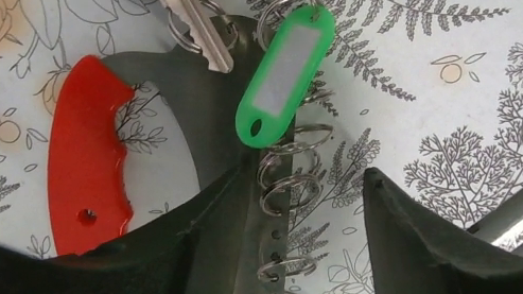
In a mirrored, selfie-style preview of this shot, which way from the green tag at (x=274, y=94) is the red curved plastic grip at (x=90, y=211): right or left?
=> Right.
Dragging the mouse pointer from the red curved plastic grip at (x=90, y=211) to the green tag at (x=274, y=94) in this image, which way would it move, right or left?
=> Right.
